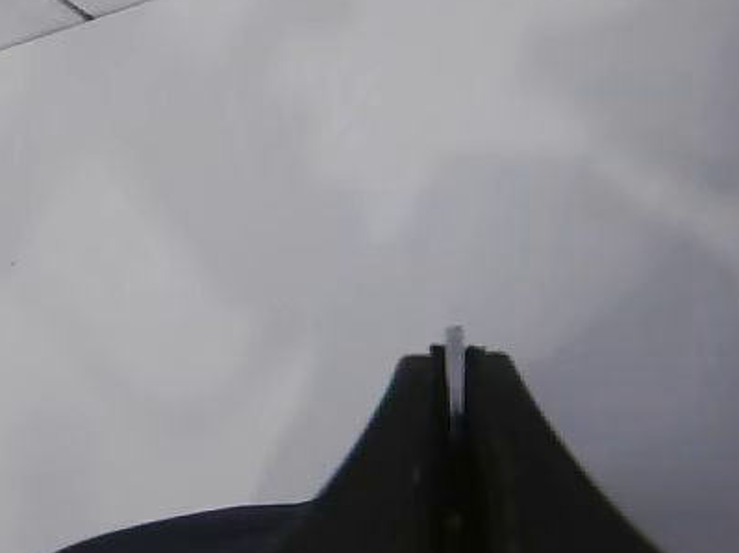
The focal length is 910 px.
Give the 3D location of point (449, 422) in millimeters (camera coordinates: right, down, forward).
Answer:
(9, 16, 99)

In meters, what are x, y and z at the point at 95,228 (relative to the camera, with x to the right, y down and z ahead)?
(-0.145, -0.026, 0.501)

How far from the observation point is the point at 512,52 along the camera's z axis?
380 millimetres

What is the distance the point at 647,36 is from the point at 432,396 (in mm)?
283

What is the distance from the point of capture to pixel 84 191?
519 millimetres

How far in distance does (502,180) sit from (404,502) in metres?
0.290

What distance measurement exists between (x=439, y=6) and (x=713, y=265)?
0.185 metres

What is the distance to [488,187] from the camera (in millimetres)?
366

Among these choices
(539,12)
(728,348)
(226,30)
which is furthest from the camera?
(226,30)

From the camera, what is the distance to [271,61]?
467mm

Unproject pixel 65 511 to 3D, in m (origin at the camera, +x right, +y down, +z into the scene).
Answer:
(-0.137, 0.106, 0.441)

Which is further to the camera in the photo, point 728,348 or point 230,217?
point 230,217

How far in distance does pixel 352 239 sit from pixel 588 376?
12.8cm

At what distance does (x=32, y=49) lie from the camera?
1.974 ft

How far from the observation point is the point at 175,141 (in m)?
0.489

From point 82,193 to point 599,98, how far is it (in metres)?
0.301

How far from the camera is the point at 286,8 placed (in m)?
0.474

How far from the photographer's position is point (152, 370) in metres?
0.440

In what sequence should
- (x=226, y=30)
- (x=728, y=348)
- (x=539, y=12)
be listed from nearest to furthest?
(x=728, y=348) < (x=539, y=12) < (x=226, y=30)

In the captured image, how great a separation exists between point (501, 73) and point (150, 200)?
20.3 centimetres

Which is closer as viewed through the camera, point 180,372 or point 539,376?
point 539,376

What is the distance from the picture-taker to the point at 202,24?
1.669 feet
